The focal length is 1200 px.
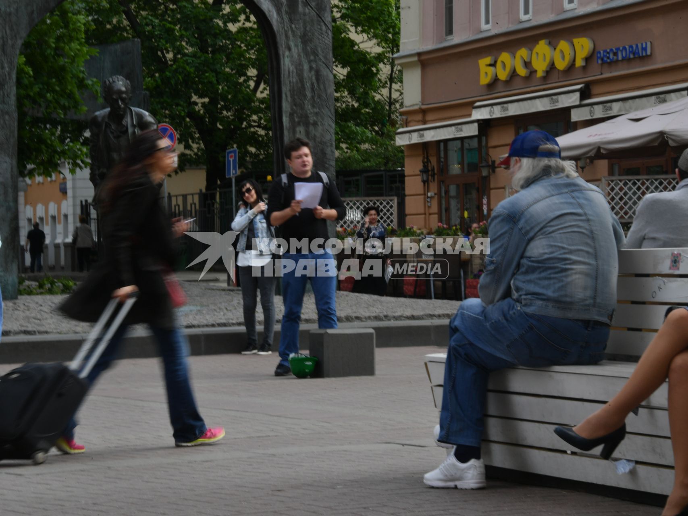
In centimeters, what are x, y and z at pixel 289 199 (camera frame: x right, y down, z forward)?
(-46, -49, 1008)

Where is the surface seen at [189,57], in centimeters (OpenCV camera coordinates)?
(-487, -631, 3784)

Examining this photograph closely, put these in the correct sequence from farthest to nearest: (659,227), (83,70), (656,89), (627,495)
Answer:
(83,70), (656,89), (659,227), (627,495)

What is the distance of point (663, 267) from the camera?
17.0 ft

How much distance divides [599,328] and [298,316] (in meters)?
5.48

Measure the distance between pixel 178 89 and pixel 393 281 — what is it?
19.2 m

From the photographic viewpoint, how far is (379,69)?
44010mm

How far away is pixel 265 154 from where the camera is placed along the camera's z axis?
40888mm

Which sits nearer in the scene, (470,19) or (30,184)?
(470,19)

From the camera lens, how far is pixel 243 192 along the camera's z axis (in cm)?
1231

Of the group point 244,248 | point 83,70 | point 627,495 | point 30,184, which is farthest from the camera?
point 30,184

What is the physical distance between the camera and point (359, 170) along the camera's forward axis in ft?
136

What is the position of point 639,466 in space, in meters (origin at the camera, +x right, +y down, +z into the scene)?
(1.18, 0.84, 4.83)

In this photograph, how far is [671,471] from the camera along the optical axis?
4.68 m

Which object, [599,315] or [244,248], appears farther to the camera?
[244,248]

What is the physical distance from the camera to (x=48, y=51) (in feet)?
101

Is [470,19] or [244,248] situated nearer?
[244,248]

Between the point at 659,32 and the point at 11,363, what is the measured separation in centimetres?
1852

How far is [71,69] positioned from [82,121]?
2.61m

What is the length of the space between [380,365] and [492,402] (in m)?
6.40

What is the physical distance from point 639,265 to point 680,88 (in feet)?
67.1

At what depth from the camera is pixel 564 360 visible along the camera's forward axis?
514 cm

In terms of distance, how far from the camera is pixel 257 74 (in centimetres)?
4079
